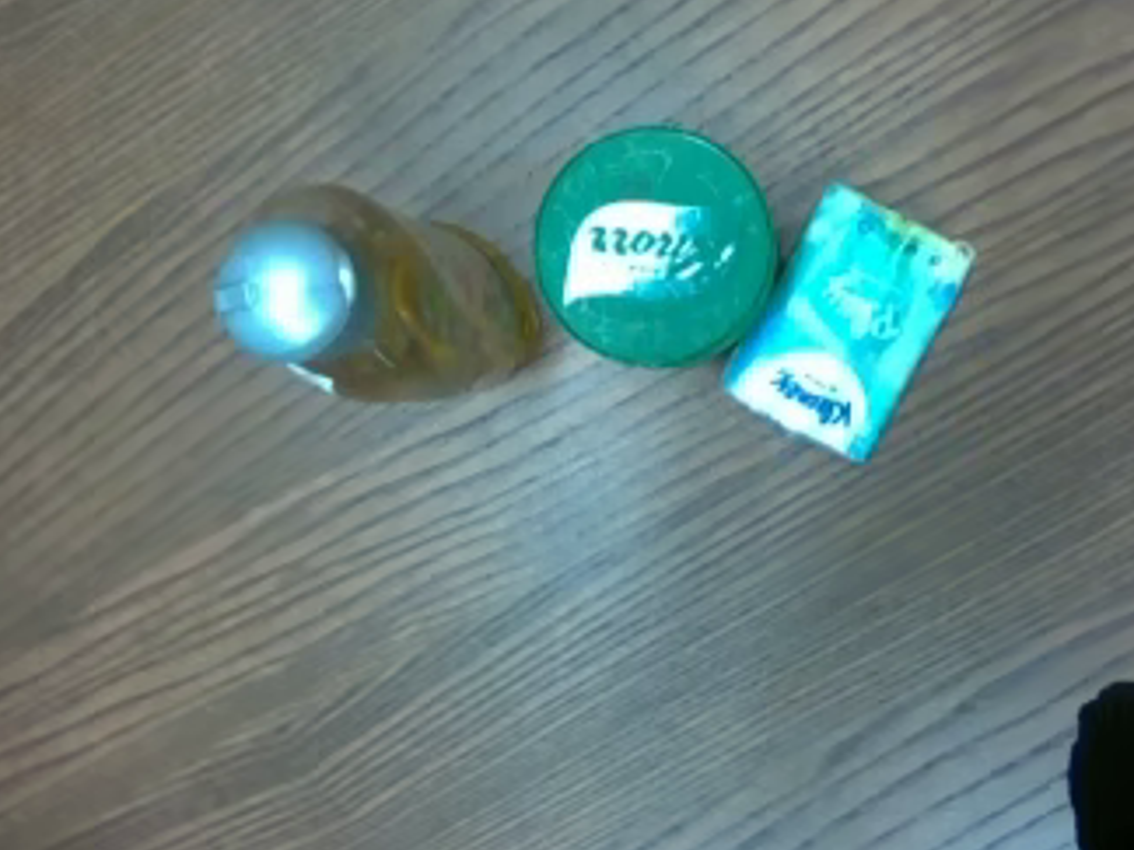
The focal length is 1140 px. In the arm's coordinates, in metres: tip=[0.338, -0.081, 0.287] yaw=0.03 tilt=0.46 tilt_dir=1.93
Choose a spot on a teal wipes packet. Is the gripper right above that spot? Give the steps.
Teal wipes packet: at (827, 358)
Where the gripper would land: (674, 430)
Error right in the image ≈ 0.049 m
Error up in the image ≈ 0.026 m
Image right, in the arm's axes = (cos(yaw), sin(yaw)) = (cos(0.03), sin(0.03)) = (1.000, 0.030)
Image up, in the arm's axes = (-sin(yaw), cos(yaw)) = (-0.030, 1.000)
Move = error right * image right + error up * image up = 0.049 * (1.000, 0.030) + 0.026 * (-0.030, 1.000) = (0.048, 0.027) m
New position = tip + move = (0.338, -0.081) + (0.048, 0.027) = (0.386, -0.054) m
Distance to move = sqrt(0.048^2 + 0.027^2) = 0.055 m
Lined up (within 0.02 m)? 0.055 >= 0.02, so no
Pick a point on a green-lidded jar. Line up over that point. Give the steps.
Green-lidded jar: at (656, 236)
Where the gripper would land: (674, 430)
Error right in the image ≈ -0.001 m
Error up in the image ≈ 0.059 m
Image right, in the arm's axes = (cos(yaw), sin(yaw)) = (cos(0.03), sin(0.03)) = (1.000, 0.030)
Image up, in the arm's axes = (-sin(yaw), cos(yaw)) = (-0.030, 1.000)
Move = error right * image right + error up * image up = -0.001 * (1.000, 0.030) + 0.059 * (-0.030, 1.000) = (-0.003, 0.059) m
New position = tip + move = (0.338, -0.081) + (-0.003, 0.059) = (0.335, -0.022) m
Distance to move = sqrt((-0.003)^2 + 0.059^2) = 0.059 m
Lined up before the move (within 0.02 m)? 0.059 >= 0.02, so no
